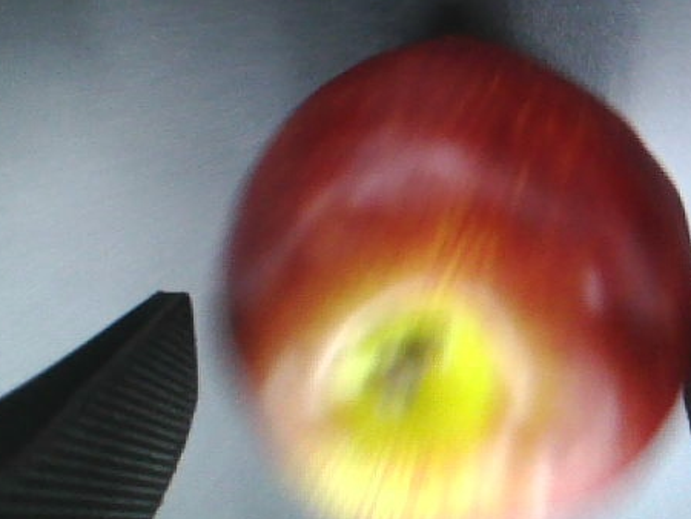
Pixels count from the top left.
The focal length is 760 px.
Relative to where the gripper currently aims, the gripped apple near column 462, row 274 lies 0 centimeters right and 3 centimeters up.
